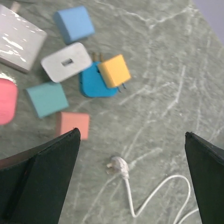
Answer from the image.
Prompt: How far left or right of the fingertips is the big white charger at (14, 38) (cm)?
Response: 14.1 cm to the left

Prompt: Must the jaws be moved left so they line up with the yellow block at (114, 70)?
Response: yes

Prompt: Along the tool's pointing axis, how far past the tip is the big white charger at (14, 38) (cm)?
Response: 11.8 cm

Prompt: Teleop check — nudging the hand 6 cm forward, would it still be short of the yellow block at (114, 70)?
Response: yes

